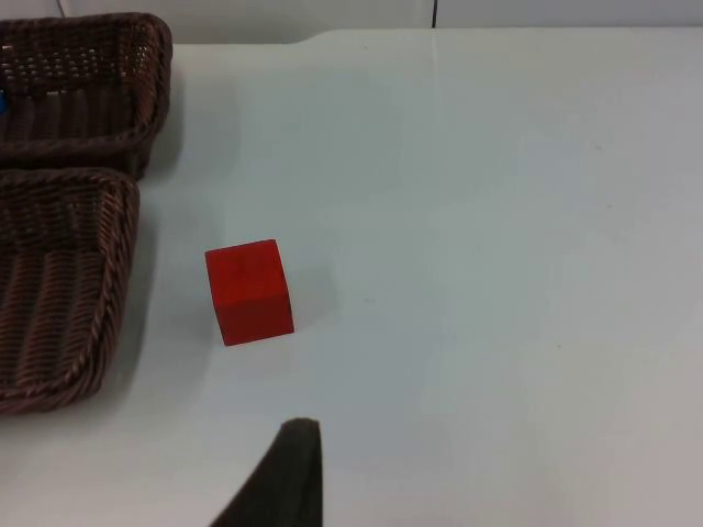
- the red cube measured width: 4.8 cm
